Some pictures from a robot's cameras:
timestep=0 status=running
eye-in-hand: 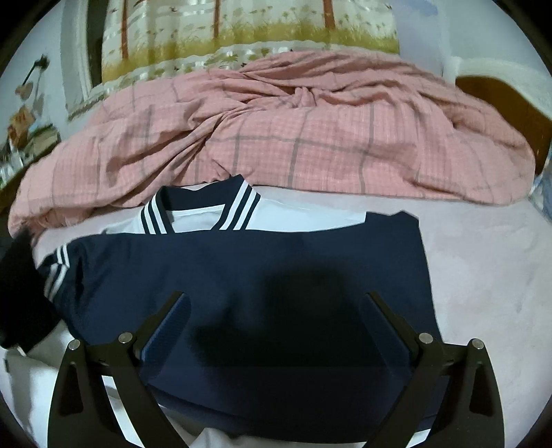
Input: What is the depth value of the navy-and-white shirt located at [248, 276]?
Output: 210 millimeters
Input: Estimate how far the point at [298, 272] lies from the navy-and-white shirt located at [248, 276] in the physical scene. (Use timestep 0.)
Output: 50 millimeters
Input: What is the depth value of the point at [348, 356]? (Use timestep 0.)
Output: 149 millimeters
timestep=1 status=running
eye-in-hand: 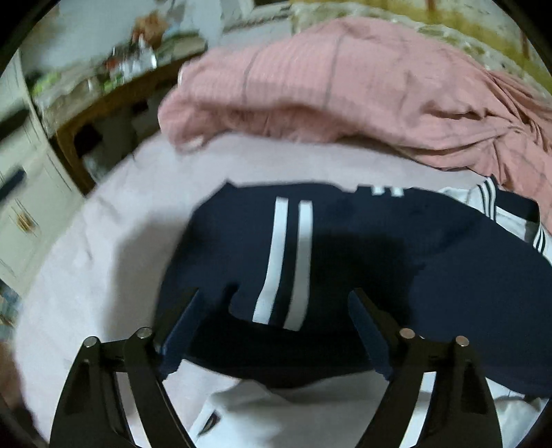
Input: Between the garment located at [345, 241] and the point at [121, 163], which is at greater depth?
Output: the point at [121, 163]
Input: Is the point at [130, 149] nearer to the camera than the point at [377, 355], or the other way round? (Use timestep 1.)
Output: the point at [377, 355]
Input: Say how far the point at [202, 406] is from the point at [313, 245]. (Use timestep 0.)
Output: 196 millimeters
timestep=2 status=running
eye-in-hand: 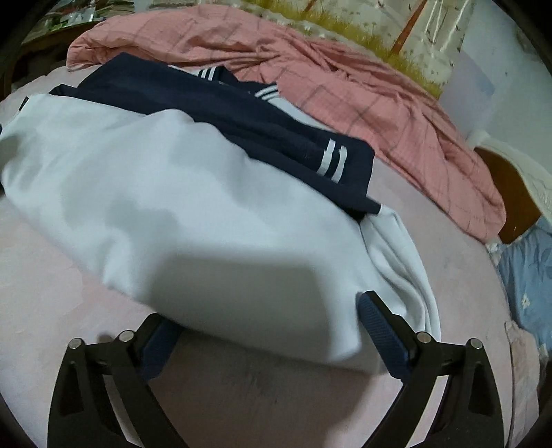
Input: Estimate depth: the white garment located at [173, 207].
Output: 113 millimeters
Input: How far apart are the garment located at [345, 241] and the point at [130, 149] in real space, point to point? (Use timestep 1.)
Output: 1447 millimeters
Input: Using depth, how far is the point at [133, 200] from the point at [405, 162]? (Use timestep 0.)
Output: 492 millimeters
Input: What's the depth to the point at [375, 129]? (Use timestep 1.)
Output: 246 millimeters
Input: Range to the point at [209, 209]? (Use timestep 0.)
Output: 295 millimeters
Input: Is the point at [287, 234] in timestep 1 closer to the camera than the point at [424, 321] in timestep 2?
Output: no
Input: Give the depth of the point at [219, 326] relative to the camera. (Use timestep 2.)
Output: 93 millimeters
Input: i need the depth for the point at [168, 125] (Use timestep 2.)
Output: 130 millimeters
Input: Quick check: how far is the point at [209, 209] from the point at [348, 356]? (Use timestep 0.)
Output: 254 millimeters
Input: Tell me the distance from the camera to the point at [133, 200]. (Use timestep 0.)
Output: 334 millimeters
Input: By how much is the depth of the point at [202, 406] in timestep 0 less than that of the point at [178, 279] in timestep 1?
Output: 56 millimeters
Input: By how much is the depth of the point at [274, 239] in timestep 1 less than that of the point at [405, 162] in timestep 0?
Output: 109 millimeters
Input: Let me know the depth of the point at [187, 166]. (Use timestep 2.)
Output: 124 millimeters
